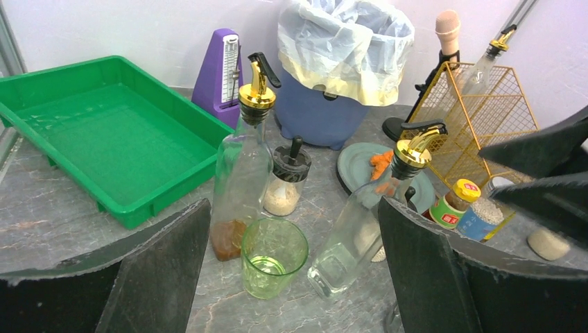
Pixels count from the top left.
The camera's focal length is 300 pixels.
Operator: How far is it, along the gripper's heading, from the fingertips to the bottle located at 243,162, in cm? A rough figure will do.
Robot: Looks like 13 cm.
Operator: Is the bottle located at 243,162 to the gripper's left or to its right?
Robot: The bottle located at 243,162? left.
